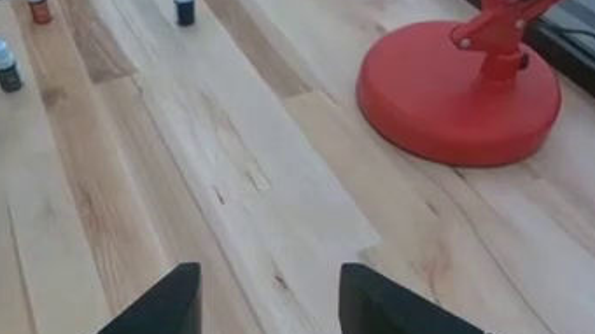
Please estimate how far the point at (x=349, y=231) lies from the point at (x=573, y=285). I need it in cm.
14
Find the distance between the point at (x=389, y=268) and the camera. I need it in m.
0.36
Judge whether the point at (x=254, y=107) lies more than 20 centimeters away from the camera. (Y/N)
Y
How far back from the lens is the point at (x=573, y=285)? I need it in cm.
36
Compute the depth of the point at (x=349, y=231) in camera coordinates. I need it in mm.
378
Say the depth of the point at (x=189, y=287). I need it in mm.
92
